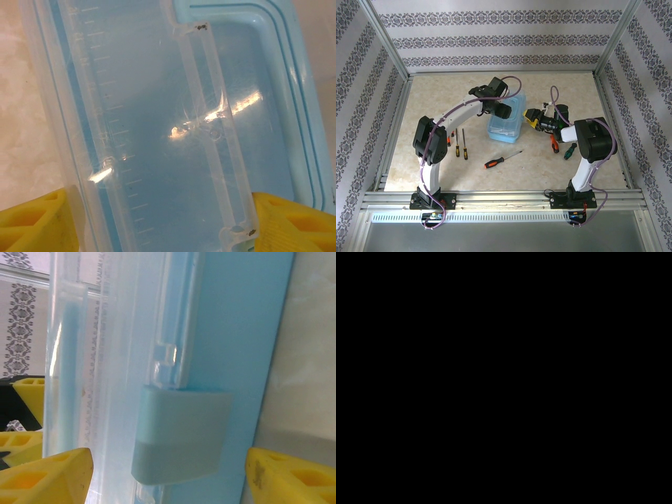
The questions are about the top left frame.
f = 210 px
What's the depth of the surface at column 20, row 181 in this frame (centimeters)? 20.2 cm
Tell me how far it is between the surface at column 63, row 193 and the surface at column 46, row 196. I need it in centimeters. 0.6 cm
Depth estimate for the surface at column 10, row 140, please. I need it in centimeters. 20.2 cm
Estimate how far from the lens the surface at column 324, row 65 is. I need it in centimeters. 22.1 cm
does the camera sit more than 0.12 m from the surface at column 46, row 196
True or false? False
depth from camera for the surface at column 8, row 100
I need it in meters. 0.202 m
